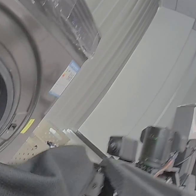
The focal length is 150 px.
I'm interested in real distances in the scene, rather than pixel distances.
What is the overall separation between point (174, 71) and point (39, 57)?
2.710 m

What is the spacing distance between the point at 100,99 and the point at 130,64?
0.780m

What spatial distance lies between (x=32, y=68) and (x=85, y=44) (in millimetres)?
161

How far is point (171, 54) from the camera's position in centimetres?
261.5

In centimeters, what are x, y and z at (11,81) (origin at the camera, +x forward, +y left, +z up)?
(27.7, 17.4, 3.2)

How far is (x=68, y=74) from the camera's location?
0.434 meters

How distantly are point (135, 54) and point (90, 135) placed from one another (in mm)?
1574

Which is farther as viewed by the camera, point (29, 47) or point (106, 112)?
point (106, 112)

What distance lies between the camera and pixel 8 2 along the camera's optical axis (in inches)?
7.04

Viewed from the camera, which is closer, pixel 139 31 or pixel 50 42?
pixel 50 42

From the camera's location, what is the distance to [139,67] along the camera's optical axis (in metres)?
2.667

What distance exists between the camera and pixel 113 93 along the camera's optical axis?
2.689 metres

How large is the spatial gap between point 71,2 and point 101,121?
2.458 meters

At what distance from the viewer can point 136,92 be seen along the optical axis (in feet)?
8.667

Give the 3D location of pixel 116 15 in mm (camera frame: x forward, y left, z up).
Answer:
(1554, -235, 855)

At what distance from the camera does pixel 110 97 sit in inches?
105.68

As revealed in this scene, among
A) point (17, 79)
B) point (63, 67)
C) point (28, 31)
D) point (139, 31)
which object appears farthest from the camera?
point (139, 31)

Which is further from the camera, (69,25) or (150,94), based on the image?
(150,94)

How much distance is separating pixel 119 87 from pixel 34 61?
242.9 cm

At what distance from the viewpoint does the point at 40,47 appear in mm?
289

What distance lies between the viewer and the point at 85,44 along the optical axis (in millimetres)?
399

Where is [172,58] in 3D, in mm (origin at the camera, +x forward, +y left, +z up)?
(2606, -1288, 617)

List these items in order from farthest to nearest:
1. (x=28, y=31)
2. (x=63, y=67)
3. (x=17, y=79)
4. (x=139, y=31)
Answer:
(x=139, y=31), (x=63, y=67), (x=17, y=79), (x=28, y=31)
